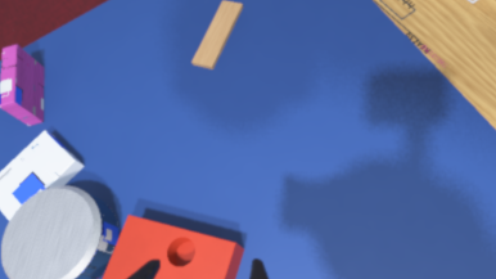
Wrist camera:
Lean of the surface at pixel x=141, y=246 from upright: 90°
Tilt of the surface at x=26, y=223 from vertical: 90°
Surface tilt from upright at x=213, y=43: 89°
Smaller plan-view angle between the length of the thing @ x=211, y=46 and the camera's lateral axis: 68°
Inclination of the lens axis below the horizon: 61°
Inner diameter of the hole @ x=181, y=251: 2 cm
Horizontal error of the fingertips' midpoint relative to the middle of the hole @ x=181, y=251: 8 cm
